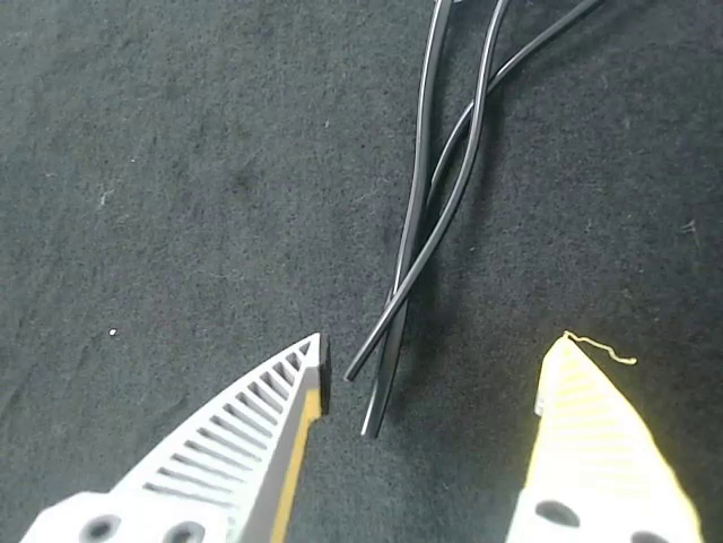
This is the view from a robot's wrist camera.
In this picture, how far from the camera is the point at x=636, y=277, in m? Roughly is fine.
0.14 m or so.
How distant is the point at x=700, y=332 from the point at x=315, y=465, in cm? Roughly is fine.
Just about 11 cm.
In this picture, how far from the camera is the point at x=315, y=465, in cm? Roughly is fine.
I'd estimate 15 cm.
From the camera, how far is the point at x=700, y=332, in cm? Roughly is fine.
About 13 cm.
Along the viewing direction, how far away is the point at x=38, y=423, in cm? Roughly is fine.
18 cm, roughly.
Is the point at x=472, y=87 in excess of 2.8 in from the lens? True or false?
True.
